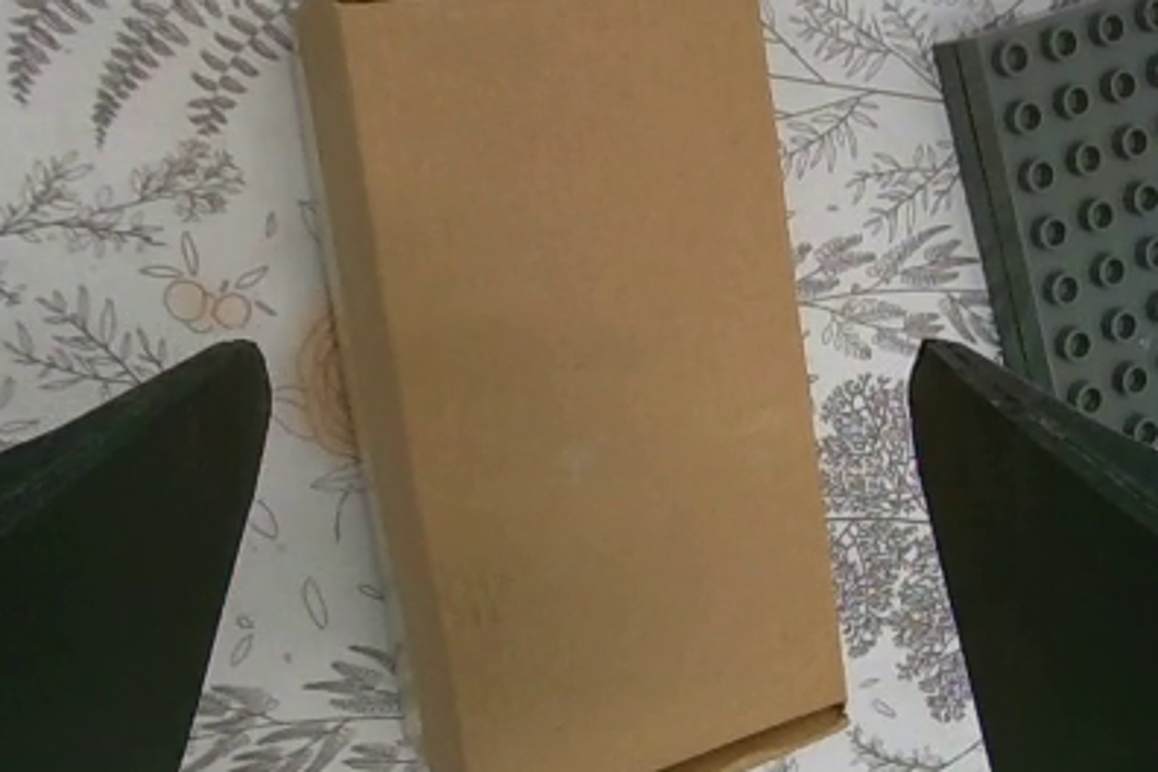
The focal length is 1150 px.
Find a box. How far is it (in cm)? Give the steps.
Position in the image: (542, 127)
Edges: (357, 429), (803, 368)
Span in the image = sqrt((803 - 357)^2 + (429 - 368)^2) = 450 px
True span ≈ 9.9 cm
Depth = focal length * true span / span in the image = 1150 * 9.9 / 450 = 25.3 cm
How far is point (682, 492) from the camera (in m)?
0.25
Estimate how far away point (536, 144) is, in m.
0.23
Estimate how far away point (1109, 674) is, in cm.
9.3
